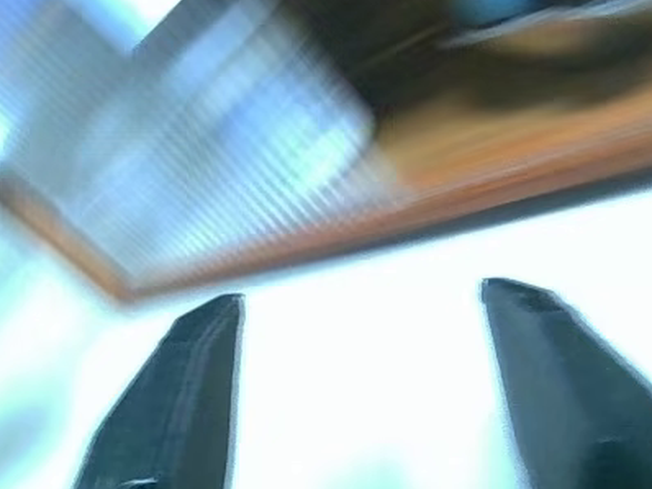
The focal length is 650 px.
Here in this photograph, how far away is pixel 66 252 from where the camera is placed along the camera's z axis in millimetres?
408

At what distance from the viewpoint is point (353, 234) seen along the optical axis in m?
0.243

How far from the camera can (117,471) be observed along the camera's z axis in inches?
2.62

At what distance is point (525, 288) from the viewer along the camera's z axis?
0.106 m

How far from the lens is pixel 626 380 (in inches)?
3.10

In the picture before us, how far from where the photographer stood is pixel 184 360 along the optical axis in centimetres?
8.3
